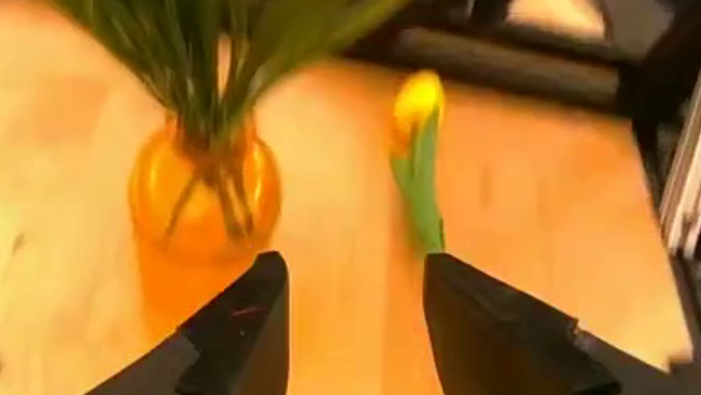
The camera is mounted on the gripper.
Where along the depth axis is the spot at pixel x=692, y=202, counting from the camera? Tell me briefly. About 387 mm from the camera.
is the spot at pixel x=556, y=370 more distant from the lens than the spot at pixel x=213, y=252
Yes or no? no
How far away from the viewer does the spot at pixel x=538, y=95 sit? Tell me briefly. That's 440 mm.
